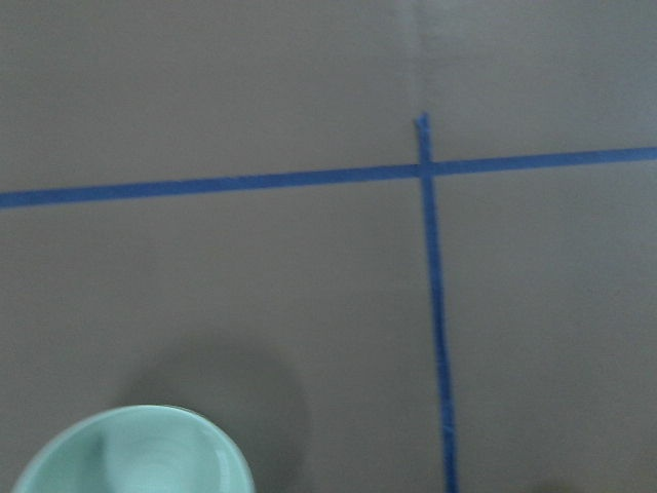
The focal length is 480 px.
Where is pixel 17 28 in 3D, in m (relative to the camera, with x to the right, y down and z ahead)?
(-0.208, -0.148, 0.316)

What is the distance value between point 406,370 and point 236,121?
0.209 metres

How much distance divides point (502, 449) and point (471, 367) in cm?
6.1

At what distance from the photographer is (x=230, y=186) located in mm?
326

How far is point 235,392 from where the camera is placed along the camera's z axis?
0.314 m

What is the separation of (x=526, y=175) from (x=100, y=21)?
32.2 cm

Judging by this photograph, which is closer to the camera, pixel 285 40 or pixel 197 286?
pixel 197 286

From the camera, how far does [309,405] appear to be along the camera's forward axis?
32.0 cm

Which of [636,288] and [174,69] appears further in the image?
[636,288]

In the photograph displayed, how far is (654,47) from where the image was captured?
1.253 feet

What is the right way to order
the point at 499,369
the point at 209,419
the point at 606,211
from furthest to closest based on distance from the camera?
the point at 606,211, the point at 499,369, the point at 209,419

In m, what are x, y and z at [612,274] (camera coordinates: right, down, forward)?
(0.214, 0.019, 0.361)

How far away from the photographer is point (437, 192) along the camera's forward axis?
13.72 inches

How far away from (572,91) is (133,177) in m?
0.332

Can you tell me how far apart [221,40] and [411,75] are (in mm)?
139

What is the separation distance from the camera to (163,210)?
12.54 inches

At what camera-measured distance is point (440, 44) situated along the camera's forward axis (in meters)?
0.360

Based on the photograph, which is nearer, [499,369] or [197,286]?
[197,286]

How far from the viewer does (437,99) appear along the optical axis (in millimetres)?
356

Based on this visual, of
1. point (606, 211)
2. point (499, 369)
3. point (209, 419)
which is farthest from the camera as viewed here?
point (606, 211)

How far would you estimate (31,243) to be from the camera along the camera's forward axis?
304 mm

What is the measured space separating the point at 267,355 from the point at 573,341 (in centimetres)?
22.3

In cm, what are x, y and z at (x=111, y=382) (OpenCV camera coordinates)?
(-13.8, 8.5, 30.3)
